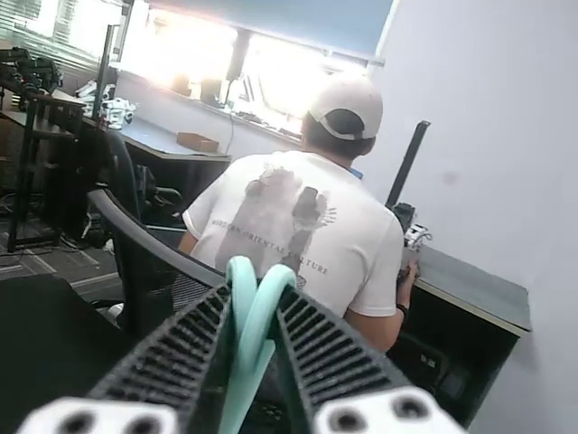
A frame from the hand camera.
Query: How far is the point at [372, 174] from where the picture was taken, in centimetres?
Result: 207.5 centimetres
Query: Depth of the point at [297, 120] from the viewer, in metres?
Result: 2.276 metres
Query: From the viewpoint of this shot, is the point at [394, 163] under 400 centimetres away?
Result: yes
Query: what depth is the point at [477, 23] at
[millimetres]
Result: 1793 millimetres
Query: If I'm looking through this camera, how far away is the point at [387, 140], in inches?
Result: 79.7 inches
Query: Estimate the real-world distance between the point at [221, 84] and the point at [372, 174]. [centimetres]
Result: 108.3 centimetres
